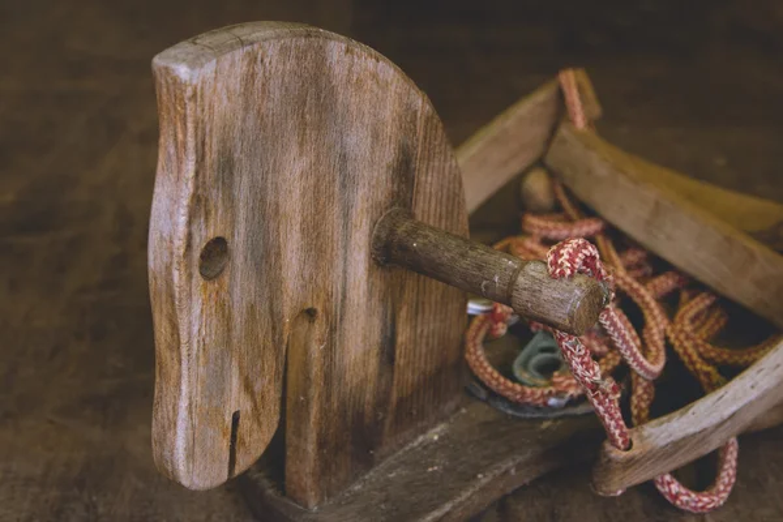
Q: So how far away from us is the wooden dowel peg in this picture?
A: Roughly 719 millimeters from the viewpoint.
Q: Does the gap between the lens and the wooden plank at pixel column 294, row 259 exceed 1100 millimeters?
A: no
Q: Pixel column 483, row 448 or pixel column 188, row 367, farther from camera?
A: Looks like pixel column 483, row 448.
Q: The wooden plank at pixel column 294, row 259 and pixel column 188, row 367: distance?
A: Somewhere around 71 millimeters.
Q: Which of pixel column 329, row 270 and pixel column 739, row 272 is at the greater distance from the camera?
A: The more distant is pixel column 739, row 272.
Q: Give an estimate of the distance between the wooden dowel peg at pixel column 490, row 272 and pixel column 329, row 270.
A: About 69 millimeters.
